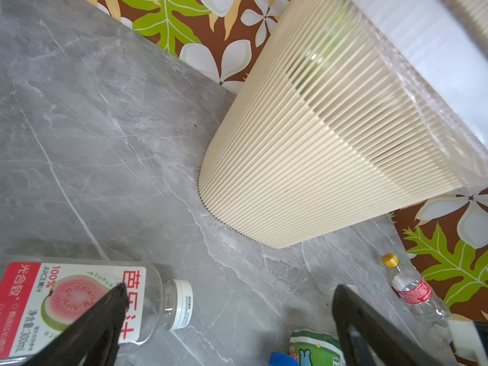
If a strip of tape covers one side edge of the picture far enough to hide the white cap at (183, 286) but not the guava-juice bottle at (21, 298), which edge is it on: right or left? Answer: Right.
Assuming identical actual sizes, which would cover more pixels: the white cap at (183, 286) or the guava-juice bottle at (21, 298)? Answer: The guava-juice bottle.
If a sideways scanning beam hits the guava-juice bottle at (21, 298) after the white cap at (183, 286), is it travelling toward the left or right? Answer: Left.
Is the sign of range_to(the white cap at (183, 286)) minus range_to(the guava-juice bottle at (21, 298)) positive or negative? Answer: Positive.
